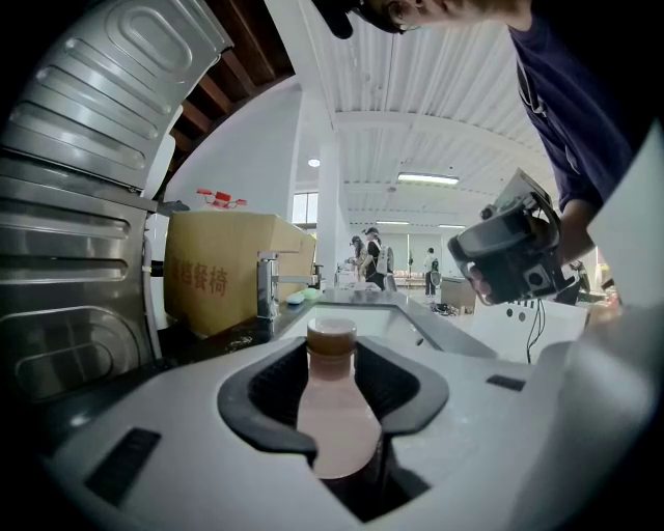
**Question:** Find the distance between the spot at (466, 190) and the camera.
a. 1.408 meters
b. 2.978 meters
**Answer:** b

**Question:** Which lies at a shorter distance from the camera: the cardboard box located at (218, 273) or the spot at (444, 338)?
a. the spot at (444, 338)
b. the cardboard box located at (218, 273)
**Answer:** a

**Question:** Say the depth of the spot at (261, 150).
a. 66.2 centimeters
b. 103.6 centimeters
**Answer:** b

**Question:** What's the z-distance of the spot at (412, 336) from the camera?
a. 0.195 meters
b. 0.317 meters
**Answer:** b

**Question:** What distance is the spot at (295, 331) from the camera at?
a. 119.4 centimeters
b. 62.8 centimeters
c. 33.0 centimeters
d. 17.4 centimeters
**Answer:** c

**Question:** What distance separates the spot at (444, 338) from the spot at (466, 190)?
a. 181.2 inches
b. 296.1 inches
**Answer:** a

